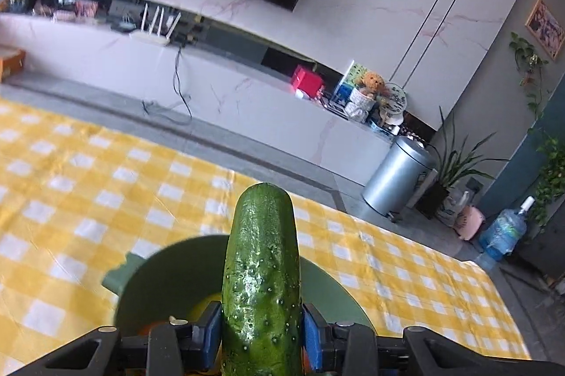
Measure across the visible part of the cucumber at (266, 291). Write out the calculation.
True size ≈ 3.5 cm
Edge pixels: (222, 293), (301, 290)
Size in the image = sqrt((301 - 222)^2 + (293 - 290)^2) = 79 px
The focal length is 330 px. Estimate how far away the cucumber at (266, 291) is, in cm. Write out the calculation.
Depth = focal length * true size / size in the image = 330 * 3.5 / 79 = 14.6 cm
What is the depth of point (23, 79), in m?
1.208
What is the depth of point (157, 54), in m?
1.355
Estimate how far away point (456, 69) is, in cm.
162.9
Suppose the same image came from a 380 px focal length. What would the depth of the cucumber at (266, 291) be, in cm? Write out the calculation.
Depth = focal length * true size / size in the image = 380 * 3.5 / 79 = 16.8 cm
